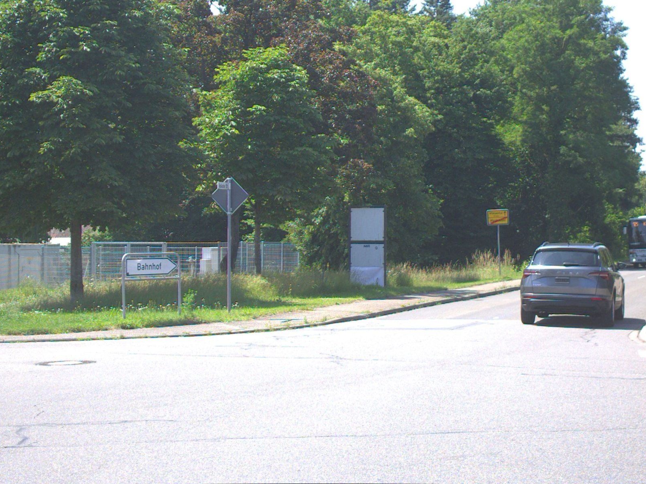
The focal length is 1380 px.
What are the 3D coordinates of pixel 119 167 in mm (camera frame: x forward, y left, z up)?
(32259, 4759, 1740)

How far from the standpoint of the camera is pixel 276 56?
38.6 m

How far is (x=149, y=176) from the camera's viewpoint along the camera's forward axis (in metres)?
34.9

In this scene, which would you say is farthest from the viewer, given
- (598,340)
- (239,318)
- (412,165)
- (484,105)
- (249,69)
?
(484,105)

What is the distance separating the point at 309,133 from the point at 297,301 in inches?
470

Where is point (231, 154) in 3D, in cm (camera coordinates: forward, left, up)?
(3858, 255, 243)

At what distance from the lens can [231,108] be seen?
38161mm

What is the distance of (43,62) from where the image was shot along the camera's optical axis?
3351 cm

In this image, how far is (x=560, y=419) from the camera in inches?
454

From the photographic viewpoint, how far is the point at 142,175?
1326 inches

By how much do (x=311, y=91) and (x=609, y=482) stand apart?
31335mm

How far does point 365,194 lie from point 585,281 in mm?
22136

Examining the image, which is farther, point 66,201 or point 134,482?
point 66,201

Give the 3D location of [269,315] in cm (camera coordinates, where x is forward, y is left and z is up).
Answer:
(2857, 111, -151)

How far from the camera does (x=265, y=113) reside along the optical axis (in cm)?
3808

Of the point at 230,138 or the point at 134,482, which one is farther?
the point at 230,138

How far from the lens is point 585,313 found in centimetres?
2610

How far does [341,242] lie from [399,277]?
45.4 feet

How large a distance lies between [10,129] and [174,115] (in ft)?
13.1

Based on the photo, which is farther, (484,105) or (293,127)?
(484,105)

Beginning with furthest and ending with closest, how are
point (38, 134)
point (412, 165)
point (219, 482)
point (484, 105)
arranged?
point (484, 105) > point (412, 165) > point (38, 134) > point (219, 482)

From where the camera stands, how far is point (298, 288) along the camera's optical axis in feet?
121

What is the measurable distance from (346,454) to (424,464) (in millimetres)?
614
